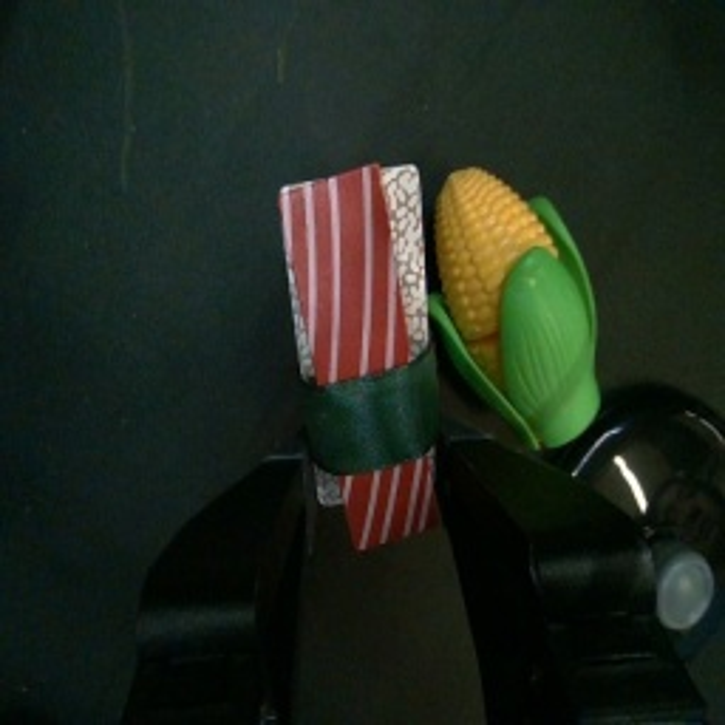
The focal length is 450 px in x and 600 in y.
Q1. What's the depth of the point at x=126, y=437 in this frame, in mm? No need to be exact. Leave out the unit.
A1. 159

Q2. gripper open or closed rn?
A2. It's open, with a clear gap between the fingers.

Q3. How far back from the lens is the toy corn cob at x=525, y=298, in mm? No need to be exact. Leave out the unit.
A3. 136

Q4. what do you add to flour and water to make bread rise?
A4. yeast

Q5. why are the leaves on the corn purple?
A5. they're green, not purple

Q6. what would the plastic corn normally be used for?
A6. pretend play

Q7. In this picture, how far from the camera is the point at x=69, y=202, in mm? No need to be exact. Leave out the unit.
A7. 142

Q8. Depth reading at the salmon sushi at x=363, y=298, in mm? No need to be exact. Leave out the unit.
A8. 104

